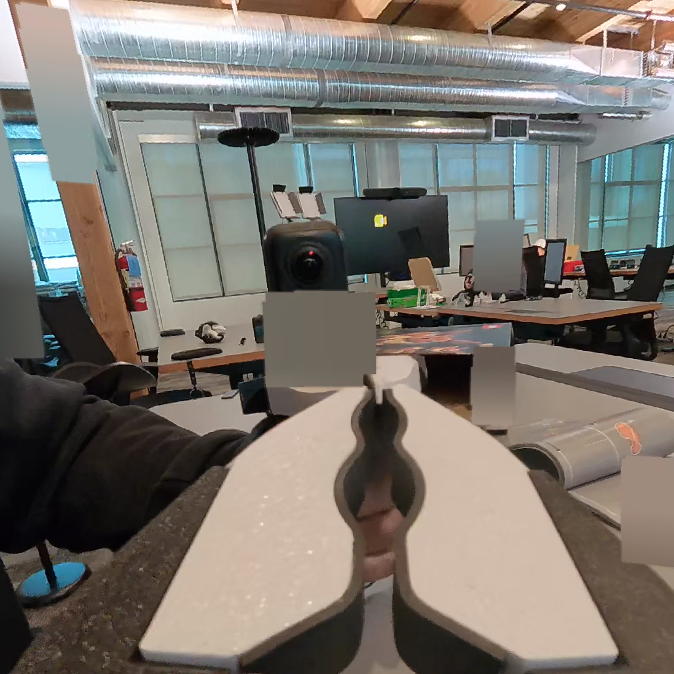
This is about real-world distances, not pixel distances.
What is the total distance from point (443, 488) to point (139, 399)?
2.416 m

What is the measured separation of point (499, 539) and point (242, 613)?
4.1 centimetres

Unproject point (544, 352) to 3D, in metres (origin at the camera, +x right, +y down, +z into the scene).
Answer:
(0.397, 0.036, 0.922)

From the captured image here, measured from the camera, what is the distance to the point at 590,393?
0.629 meters

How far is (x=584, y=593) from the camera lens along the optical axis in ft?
0.209

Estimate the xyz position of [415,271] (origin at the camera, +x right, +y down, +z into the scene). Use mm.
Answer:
(629, -461, 3969)

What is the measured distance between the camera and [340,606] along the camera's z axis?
0.210 feet

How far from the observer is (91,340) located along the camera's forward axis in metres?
2.378

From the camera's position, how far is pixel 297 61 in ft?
16.134

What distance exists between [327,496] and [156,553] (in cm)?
2.9

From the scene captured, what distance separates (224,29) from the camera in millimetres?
4631

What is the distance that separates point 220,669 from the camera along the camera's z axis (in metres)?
0.057

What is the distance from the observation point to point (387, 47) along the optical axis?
16.531 feet

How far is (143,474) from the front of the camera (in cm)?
34.5

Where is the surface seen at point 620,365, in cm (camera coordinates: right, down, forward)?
(45.6, 5.0, 76.2)
